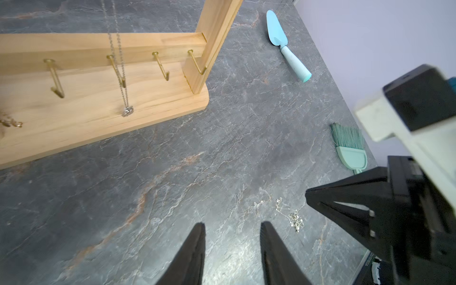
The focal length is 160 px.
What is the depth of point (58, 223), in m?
0.16
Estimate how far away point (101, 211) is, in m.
0.17
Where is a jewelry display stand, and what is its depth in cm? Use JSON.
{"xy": [68, 122], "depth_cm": 17.4}
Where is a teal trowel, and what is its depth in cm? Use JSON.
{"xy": [277, 38], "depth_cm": 42.5}
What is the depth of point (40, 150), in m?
0.16
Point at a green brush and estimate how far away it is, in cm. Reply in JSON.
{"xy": [347, 135], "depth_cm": 43.6}
